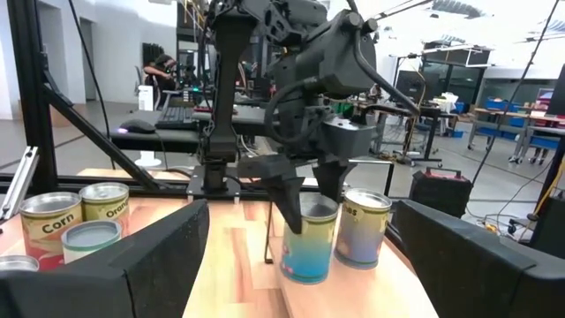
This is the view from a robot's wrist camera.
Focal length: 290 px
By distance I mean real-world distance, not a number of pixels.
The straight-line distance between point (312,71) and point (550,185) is 114 in.
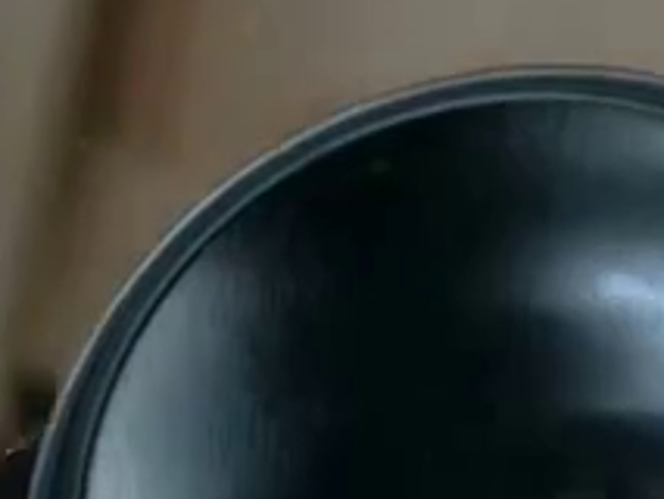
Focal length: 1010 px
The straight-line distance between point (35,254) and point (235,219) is 5 in.
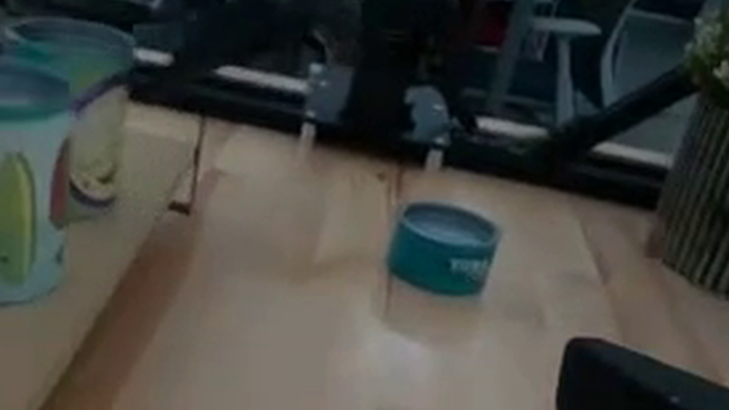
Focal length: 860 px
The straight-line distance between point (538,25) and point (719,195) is 88 in.
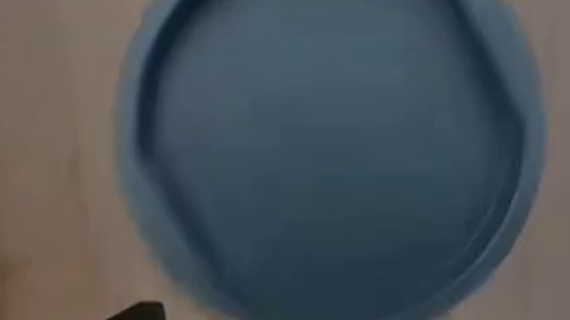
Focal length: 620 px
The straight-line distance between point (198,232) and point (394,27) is 2 in.
